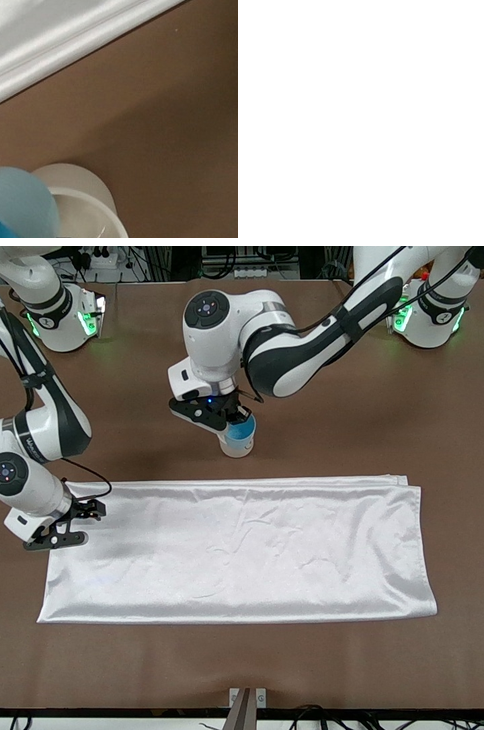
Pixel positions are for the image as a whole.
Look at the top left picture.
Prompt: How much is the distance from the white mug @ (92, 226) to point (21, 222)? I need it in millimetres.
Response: about 179 mm

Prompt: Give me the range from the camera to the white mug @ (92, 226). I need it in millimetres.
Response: about 300 mm

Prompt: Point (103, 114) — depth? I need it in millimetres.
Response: about 302 mm

